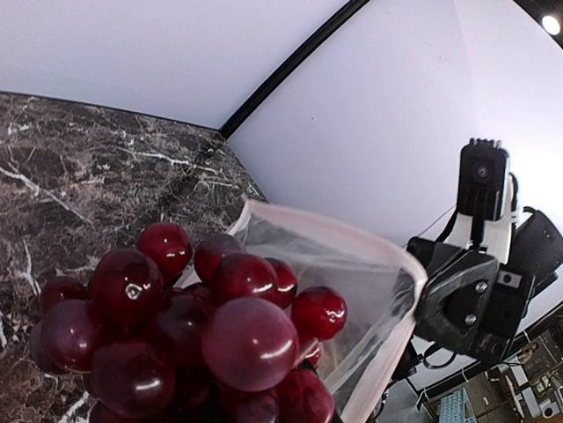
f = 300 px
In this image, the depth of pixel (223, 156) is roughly 79.0 cm.
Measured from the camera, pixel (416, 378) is 71.5 cm away.
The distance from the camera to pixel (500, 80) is 57.2 cm.
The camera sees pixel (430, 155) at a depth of 68.6 cm.
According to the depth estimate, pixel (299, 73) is 84.0 cm from the camera.
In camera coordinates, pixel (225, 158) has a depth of 79.6 cm.
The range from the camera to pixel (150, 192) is 49.1 cm.
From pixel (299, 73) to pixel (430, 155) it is 44.7 cm.
